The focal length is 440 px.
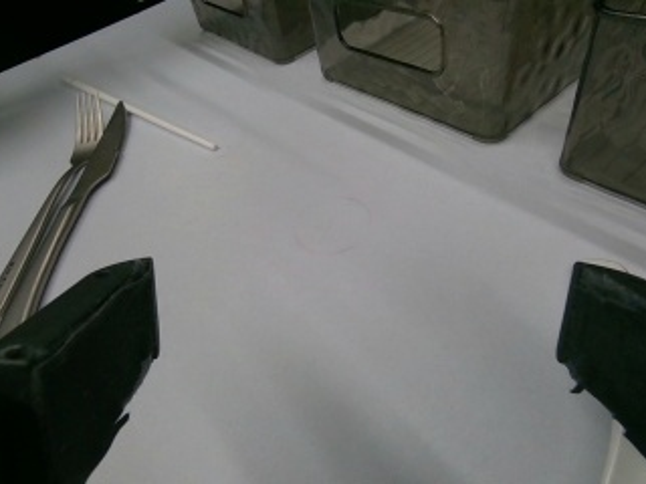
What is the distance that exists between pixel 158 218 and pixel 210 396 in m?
0.121

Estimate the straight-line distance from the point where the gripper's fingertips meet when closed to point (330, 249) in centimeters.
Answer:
9.8

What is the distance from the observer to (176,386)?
0.582ft

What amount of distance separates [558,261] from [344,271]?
0.089m

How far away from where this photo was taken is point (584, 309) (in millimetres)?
83

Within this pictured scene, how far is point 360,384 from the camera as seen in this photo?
0.163 meters

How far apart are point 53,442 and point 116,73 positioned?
434mm

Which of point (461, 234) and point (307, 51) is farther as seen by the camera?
point (307, 51)

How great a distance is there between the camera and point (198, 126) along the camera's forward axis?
1.029ft

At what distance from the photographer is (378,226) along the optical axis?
214mm

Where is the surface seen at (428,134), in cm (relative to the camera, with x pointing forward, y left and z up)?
(25.4, -6.1, 6.2)

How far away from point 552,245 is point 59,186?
29.5cm

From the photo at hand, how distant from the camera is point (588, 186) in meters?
0.204

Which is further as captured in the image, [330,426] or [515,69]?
[515,69]

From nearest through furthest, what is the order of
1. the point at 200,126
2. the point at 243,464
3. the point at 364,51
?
1. the point at 243,464
2. the point at 364,51
3. the point at 200,126

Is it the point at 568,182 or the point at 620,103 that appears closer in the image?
the point at 620,103

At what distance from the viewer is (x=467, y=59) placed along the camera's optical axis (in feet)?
0.709

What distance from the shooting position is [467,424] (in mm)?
147

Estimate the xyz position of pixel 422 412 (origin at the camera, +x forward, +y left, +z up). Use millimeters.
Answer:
(152, -34, -59)

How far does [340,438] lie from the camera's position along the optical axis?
152 millimetres

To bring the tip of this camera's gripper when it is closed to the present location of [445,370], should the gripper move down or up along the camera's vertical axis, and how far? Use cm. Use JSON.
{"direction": "down", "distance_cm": 4.0}

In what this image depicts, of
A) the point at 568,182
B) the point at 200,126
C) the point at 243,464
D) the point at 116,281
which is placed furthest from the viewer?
the point at 200,126

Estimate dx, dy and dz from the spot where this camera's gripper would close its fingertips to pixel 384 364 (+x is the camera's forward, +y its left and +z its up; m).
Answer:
(0.054, -0.017, -0.040)

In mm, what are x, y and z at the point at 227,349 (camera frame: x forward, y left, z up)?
(184, 41, -46)

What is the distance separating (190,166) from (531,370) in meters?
0.224

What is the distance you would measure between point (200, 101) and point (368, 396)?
26.7cm

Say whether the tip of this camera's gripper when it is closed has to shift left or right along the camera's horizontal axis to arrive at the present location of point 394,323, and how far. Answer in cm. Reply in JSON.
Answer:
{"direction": "right", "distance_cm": 2.3}
